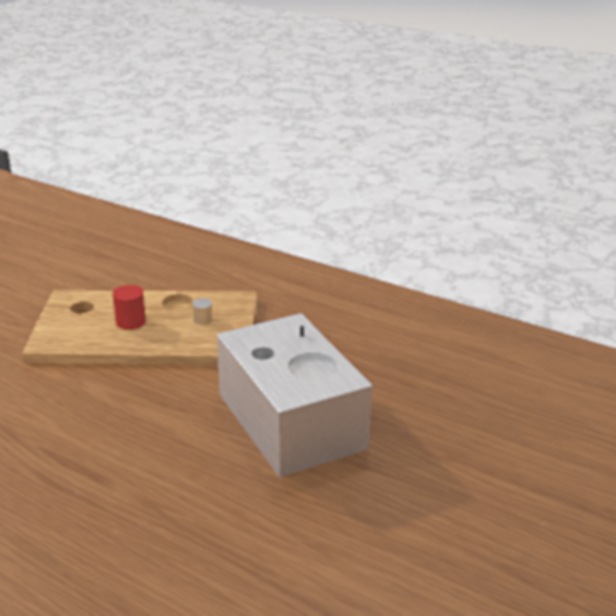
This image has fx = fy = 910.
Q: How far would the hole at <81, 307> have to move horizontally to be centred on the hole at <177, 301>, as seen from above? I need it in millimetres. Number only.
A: 88
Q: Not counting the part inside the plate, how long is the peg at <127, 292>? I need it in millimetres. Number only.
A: 31
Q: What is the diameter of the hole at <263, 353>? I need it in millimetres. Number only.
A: 18
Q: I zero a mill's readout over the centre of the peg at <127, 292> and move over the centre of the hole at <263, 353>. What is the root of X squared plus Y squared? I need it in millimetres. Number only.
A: 174
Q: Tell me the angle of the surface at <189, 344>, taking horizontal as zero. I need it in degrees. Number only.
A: 0
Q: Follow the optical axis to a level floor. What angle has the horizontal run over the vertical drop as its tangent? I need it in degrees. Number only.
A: 60
